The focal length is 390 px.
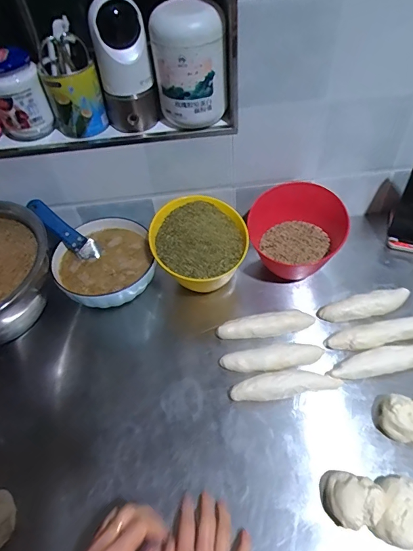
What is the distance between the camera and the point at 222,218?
2.234ft

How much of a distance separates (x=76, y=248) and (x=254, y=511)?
49.3 centimetres

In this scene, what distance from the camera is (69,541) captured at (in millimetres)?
494

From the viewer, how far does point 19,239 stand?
0.70 m

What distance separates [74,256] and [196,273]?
233 millimetres

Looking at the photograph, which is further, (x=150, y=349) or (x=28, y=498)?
(x=150, y=349)

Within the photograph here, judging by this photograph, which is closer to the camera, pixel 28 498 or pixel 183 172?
pixel 28 498

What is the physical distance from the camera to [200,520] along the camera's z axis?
472 mm

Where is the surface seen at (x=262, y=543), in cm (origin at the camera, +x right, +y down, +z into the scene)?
(6.8, 32.8, 48.2)

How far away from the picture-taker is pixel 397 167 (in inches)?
28.49

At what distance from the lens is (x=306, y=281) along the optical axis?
72.2 cm

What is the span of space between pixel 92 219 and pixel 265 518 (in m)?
0.56

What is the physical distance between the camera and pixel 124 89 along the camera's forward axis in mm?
607

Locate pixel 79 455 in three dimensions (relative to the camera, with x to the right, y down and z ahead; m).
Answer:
(-0.182, 0.258, 0.565)

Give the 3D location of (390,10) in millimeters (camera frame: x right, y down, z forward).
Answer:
(246, -355, 529)

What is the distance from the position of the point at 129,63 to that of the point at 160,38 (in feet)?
0.20

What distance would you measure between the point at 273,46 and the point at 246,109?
9.4cm

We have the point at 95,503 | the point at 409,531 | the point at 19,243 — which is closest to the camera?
the point at 409,531

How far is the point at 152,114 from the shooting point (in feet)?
2.14

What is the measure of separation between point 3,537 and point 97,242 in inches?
17.70

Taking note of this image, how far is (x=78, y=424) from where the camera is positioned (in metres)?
0.60

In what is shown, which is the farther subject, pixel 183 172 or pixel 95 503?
pixel 183 172

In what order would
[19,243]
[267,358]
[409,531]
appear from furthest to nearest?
[19,243]
[267,358]
[409,531]
